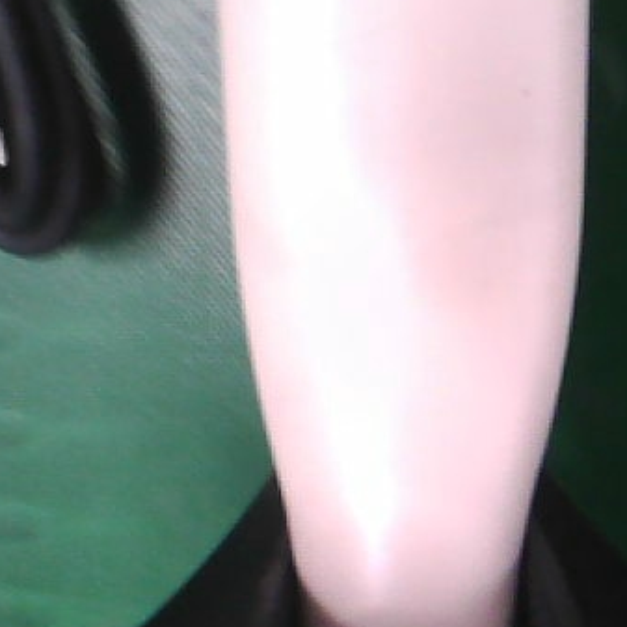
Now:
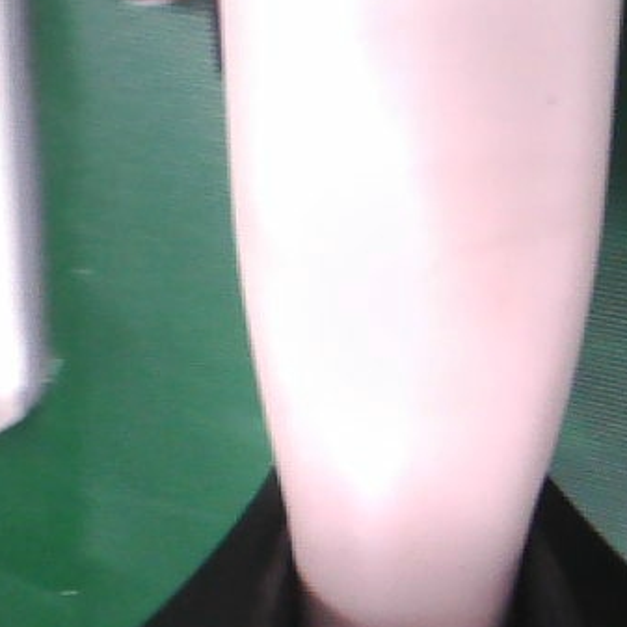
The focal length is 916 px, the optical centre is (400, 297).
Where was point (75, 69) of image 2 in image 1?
out of view
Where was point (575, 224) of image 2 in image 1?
moved
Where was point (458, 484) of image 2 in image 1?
moved
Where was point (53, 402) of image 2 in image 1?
out of view
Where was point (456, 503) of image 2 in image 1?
moved
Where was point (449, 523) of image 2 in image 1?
moved
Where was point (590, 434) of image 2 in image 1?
[69, 425]
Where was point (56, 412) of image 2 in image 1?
out of view
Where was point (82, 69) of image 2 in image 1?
out of view
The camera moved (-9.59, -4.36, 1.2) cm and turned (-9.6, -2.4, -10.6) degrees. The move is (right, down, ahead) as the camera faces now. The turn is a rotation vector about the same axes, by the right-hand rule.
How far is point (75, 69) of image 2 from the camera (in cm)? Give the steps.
Match in image 1: out of view, so can't triangulate
Estimated depth ≈ 17.1 cm
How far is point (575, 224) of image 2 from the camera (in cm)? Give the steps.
Match in image 1: it moved, so can't triangulate
Estimated depth ≈ 9.4 cm
